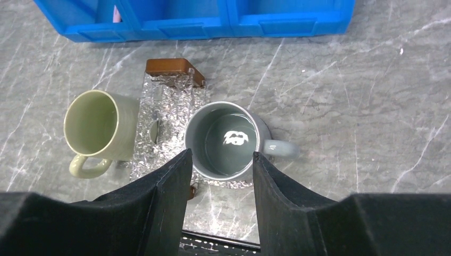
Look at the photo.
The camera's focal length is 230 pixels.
The distance between the lens and the green mug at (100, 119) is 367 mm.
The distance between the lens and the grey mug at (227, 133) is 350 mm.
To grasp the green mug at (100, 119), the gripper must open about 97 mm.
